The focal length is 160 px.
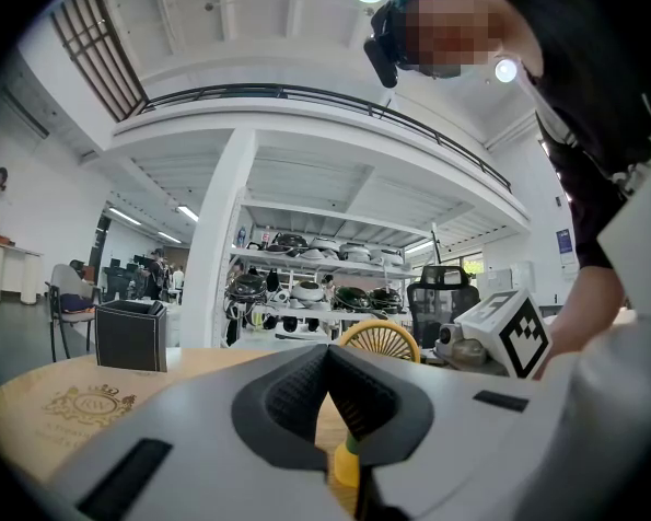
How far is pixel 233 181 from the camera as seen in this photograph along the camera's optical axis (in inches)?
46.98

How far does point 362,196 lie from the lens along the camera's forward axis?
2488 millimetres

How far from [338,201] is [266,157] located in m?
1.500

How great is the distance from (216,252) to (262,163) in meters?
1.717

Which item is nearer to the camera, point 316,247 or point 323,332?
point 316,247

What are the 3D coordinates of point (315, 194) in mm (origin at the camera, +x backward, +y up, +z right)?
(-2832, 1186, -175)

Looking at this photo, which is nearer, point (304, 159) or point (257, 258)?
point (257, 258)

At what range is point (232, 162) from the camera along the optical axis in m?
1.216

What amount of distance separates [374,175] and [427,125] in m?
2.211

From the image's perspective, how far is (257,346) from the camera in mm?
1403

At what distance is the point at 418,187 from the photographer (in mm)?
2335

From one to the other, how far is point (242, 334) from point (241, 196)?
4.751ft

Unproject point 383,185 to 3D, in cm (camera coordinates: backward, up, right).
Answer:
(-241.3, 118.9, 91.8)

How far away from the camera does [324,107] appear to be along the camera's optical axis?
1403mm

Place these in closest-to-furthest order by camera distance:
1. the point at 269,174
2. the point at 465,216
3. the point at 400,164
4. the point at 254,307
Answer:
the point at 254,307 < the point at 400,164 < the point at 269,174 < the point at 465,216

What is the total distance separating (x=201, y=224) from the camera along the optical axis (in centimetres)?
108.3

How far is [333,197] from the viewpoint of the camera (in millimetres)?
2884

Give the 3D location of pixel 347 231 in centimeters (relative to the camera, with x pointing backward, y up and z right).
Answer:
(-182.3, 32.5, 24.5)

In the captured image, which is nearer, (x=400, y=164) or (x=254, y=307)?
(x=254, y=307)

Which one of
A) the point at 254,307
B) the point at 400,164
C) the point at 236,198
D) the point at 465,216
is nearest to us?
the point at 254,307

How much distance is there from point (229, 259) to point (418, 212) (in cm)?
335.2

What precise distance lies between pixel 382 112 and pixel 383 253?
7.612ft

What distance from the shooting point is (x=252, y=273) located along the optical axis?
1.778 meters
